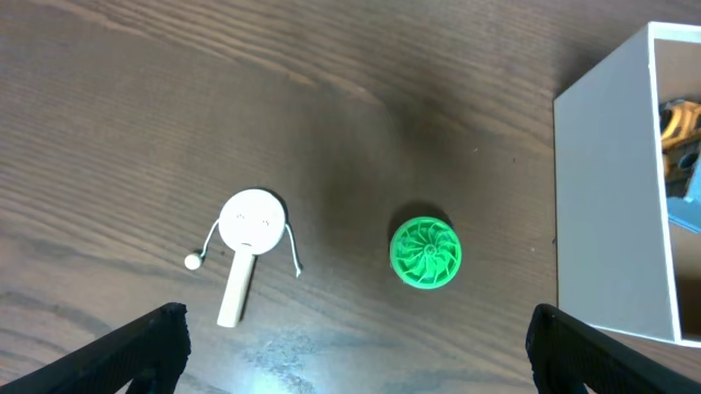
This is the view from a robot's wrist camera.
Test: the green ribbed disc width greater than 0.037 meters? yes
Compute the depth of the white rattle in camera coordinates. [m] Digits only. 0.272
